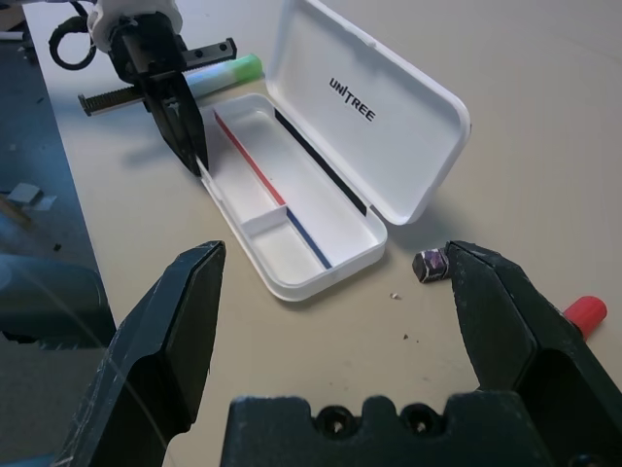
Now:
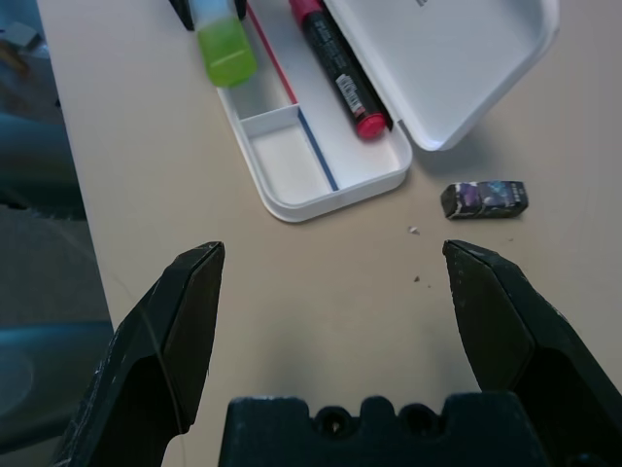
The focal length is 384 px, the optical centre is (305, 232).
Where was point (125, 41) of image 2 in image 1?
[137, 176]
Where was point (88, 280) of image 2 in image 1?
hidden
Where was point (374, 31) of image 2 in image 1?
[338, 142]
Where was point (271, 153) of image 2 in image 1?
[269, 246]
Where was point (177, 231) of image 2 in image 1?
hidden
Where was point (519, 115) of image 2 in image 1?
[468, 189]
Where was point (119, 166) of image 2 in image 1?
[138, 275]
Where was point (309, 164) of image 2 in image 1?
[302, 251]
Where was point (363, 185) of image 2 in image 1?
[351, 260]
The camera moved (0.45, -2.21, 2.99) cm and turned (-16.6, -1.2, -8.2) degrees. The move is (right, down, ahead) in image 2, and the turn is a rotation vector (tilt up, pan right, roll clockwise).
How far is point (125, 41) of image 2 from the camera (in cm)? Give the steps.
Match in image 1: (137, 176)
Lens distortion: small
Corrected for the turn = (137, 176) rotated by (16.6, 1.2, 8.2) degrees = (149, 29)
Disparity in x = 149 − 125 = 24 px
Pixels from centre = 149 − 305 = -156 px
Depth = (focal length × move right − pixels from centre × move ahead) ÷ disparity = (384 × 0.45 − (-156) × 2.99) ÷ 24 = (172.8 − (-466.44)) ÷ 24 = 639.24 ÷ 24 = 26.6 cm
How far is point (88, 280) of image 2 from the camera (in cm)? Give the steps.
Match in image 1: hidden, so can't triangulate
Depth ≈ 93.8 cm
